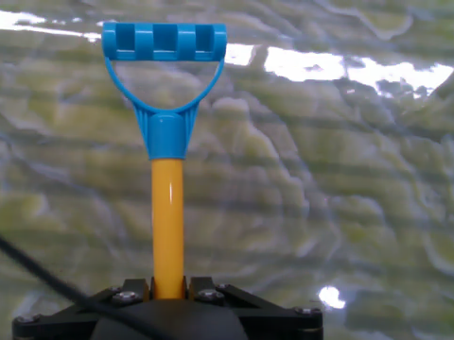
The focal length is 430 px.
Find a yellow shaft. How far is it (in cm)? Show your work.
Location: (167, 171)
Opposite edges: (153, 229), (183, 228)
Span in pixels = √((183 - 153)² + (229 - 228)²) = 30 px
Physical span ≈ 1.1 cm
Distance = focal length × physical span / span in pixels = 430 × 1.1 / 30 = 15.8 cm
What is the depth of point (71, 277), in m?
0.335
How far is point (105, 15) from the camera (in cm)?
39.4
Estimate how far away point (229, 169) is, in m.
0.361
